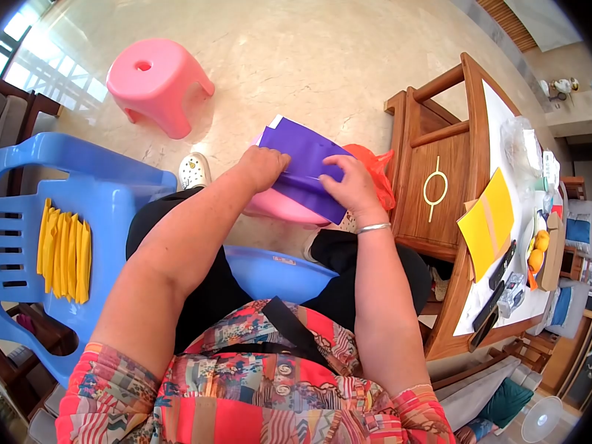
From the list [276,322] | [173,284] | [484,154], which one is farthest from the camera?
[484,154]

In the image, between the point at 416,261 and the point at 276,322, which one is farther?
the point at 416,261

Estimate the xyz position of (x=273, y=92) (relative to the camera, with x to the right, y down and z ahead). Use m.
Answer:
(-0.089, -0.532, 0.819)

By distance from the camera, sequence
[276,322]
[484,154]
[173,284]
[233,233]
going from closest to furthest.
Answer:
[173,284], [276,322], [484,154], [233,233]

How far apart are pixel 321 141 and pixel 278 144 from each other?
108mm

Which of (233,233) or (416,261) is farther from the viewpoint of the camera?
(233,233)

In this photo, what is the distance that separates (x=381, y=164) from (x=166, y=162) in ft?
2.777

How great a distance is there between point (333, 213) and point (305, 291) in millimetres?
203

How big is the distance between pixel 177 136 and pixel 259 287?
0.695 metres

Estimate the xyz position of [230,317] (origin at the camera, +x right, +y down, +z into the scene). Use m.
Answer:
(-0.103, 0.151, 0.326)

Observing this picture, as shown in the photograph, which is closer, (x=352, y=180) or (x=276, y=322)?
(x=276, y=322)

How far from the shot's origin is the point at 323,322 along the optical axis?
0.350m

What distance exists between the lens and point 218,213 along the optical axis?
0.312m

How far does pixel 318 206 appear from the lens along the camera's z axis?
0.556 meters

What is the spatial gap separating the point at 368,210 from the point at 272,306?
23.6 cm

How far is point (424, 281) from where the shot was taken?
17.73 inches

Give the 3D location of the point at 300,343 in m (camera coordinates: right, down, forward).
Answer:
(0.007, 0.170, 0.288)

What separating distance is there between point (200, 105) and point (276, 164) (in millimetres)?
640

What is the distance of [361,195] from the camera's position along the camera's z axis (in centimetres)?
40.1

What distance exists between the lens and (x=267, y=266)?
1.668 feet

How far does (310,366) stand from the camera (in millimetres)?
228

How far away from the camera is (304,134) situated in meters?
0.546

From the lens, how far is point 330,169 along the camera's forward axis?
551mm
